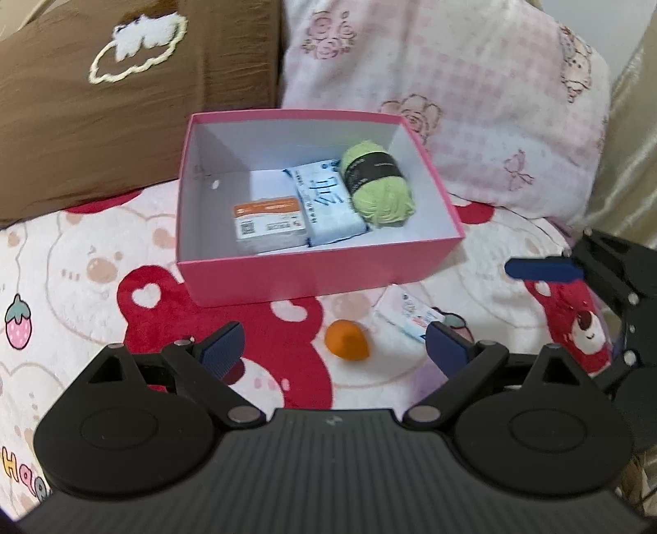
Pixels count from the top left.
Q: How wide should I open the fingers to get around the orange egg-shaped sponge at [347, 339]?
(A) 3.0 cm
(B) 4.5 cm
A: (B)
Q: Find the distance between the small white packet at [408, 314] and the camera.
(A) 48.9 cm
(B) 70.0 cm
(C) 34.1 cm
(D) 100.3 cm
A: (C)
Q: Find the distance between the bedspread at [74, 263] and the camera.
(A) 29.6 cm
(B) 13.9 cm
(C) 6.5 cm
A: (A)
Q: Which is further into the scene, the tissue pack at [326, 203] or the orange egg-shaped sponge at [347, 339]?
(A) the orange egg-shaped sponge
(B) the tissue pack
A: (B)
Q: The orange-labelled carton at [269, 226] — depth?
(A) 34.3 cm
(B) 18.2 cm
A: (A)
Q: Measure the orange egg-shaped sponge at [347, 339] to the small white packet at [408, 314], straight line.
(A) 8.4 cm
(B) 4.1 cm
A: (A)
